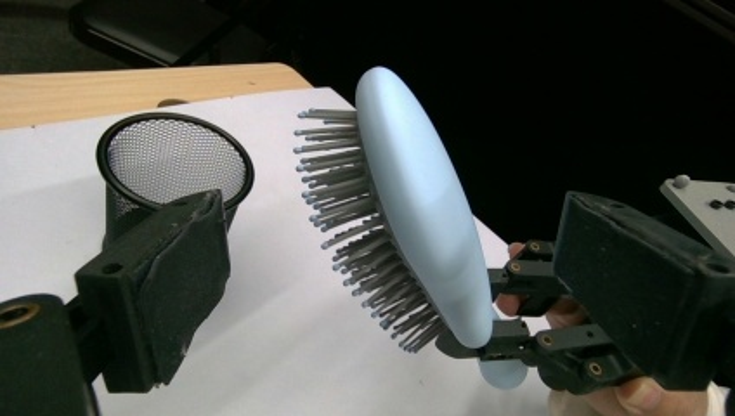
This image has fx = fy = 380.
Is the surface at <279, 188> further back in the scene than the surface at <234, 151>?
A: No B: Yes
B
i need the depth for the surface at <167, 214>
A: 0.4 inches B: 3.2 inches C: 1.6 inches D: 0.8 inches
B
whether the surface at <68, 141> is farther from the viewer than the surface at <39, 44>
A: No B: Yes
A
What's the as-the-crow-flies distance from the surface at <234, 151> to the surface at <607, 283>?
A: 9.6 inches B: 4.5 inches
A
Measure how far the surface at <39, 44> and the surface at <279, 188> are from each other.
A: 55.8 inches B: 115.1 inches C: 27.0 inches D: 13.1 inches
A
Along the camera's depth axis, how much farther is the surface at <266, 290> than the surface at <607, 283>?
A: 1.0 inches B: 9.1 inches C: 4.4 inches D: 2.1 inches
B
